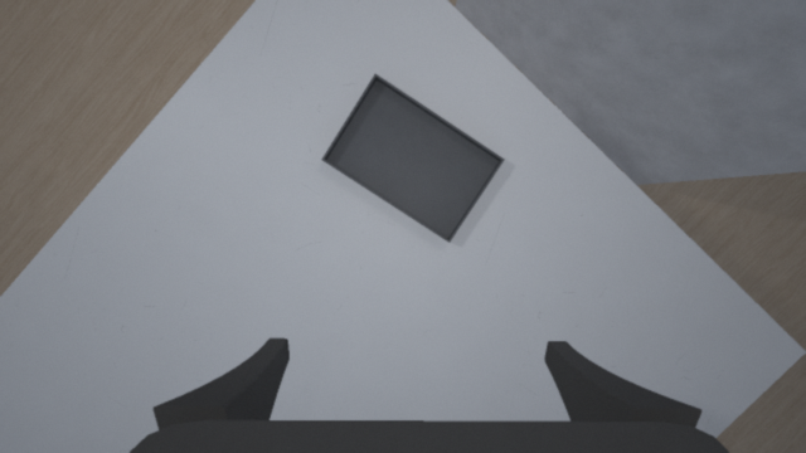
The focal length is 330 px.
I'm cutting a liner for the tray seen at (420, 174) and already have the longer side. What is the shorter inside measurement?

around 11 cm

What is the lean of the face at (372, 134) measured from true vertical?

around 90 deg

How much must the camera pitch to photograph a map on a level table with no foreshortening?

around 4 deg

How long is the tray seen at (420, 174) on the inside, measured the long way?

around 17 cm

